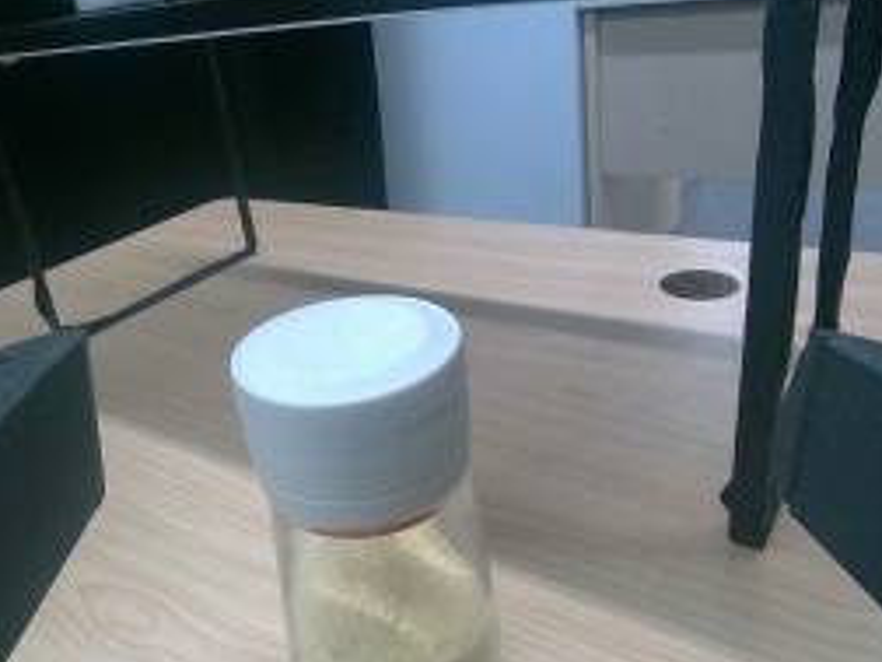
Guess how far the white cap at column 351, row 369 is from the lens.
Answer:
It's about 20.5 centimeters away.
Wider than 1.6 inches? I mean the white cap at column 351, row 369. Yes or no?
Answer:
Yes.
